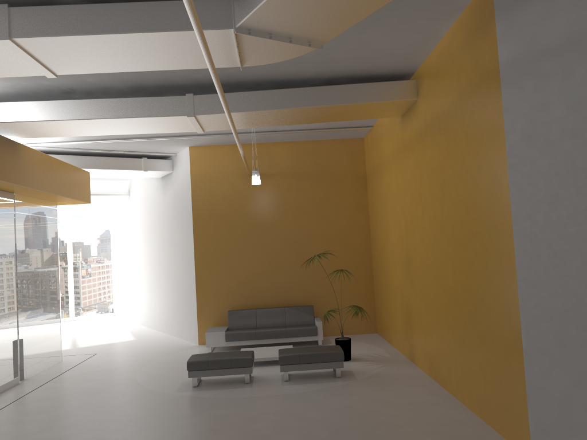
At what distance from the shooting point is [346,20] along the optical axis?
4.72 meters

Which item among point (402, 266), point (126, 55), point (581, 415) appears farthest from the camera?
point (402, 266)

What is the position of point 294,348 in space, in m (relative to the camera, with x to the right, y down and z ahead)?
(0.02, 2.07, 8.19)

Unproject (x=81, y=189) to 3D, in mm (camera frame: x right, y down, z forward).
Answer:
(-4470, -647, 10729)

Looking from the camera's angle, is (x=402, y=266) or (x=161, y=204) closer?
(x=402, y=266)

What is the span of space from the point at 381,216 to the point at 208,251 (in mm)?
3975

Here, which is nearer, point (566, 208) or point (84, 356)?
point (566, 208)

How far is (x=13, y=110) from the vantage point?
719cm

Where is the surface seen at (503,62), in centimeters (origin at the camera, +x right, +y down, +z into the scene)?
(195, -146, 473)

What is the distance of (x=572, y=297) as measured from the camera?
422 cm

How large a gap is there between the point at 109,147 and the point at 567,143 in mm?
9513

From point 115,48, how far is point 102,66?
55cm

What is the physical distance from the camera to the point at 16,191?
8732 mm

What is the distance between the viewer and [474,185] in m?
5.50

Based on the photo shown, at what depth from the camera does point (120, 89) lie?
7.45m

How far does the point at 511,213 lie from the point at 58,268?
907 centimetres

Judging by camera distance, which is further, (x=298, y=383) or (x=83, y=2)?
(x=298, y=383)

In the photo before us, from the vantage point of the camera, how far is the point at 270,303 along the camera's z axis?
11.5 meters

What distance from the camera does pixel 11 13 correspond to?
4.68 m

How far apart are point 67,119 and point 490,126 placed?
561 centimetres

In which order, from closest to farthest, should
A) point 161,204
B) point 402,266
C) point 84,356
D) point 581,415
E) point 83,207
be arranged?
point 581,415
point 402,266
point 84,356
point 161,204
point 83,207

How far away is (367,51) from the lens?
6550mm

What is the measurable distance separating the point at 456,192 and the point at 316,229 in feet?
18.9
